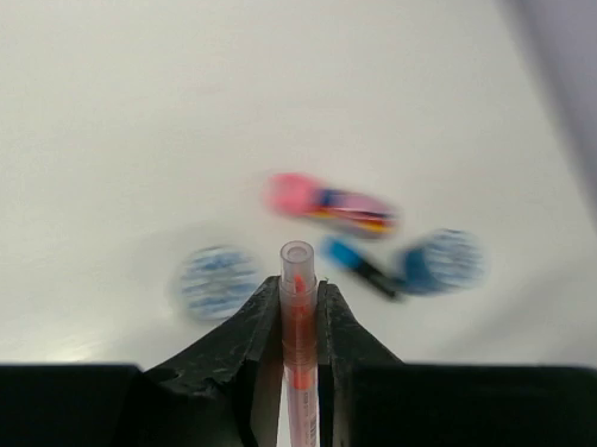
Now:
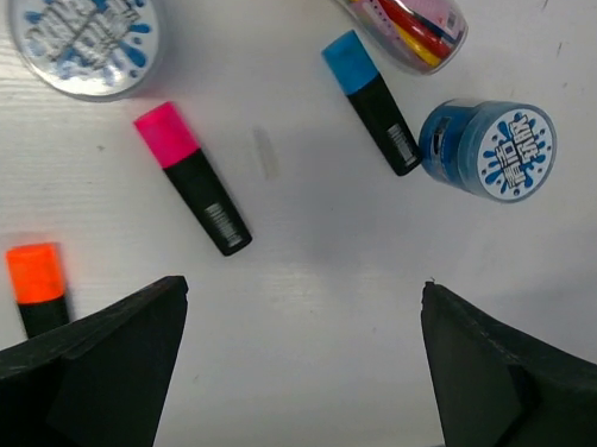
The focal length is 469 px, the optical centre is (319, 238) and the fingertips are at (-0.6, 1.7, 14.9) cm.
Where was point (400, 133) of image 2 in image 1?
[381, 279]
